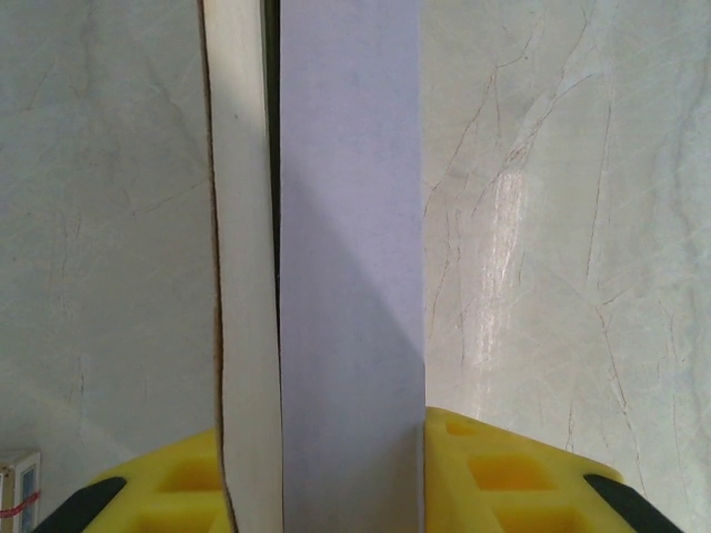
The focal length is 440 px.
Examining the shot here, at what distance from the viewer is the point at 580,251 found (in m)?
0.233

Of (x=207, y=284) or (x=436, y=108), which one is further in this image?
(x=436, y=108)

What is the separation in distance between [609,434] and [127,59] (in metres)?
0.308

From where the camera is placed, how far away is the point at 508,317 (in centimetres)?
22.4

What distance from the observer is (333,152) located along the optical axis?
0.251 feet

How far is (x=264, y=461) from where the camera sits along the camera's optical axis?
0.229ft

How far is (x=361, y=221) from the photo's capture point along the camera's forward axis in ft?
0.254

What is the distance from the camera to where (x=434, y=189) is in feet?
0.735

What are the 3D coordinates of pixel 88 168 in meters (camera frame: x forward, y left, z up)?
(0.202, 0.122, 0.047)

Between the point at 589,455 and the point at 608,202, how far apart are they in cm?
13.5

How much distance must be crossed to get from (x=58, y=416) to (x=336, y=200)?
18.9cm

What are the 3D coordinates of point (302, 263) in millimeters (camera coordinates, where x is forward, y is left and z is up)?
(74, 8, 1)

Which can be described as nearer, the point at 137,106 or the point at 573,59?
the point at 137,106

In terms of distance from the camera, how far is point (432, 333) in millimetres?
218

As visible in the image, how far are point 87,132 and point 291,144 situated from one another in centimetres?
17.6

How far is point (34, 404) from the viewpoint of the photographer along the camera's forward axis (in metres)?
0.191

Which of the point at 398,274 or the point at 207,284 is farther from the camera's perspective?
the point at 207,284

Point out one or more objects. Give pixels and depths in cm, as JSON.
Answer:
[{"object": "paper box", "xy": [349, 223], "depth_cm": 7.7}]
